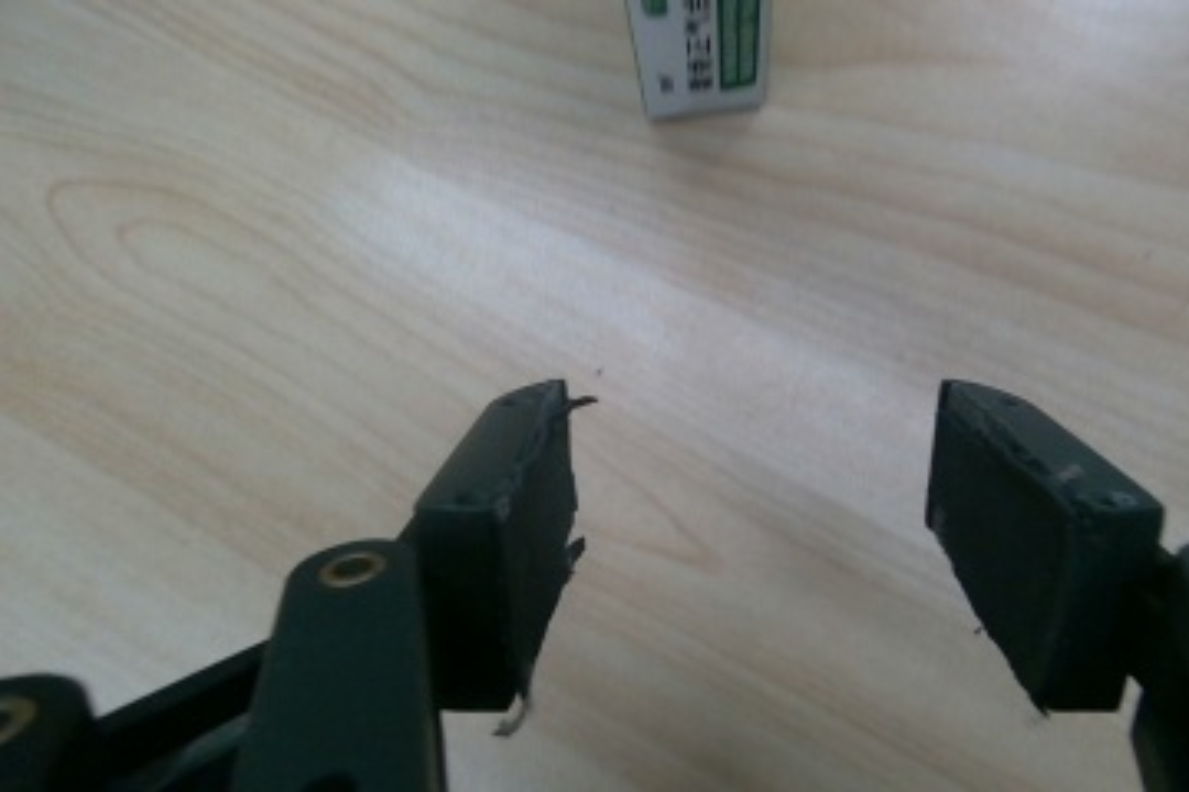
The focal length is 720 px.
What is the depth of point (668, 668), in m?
0.134
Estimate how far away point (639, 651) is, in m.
0.135
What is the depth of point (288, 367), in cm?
15.2
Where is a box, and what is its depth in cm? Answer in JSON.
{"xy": [698, 57], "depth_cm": 14.8}
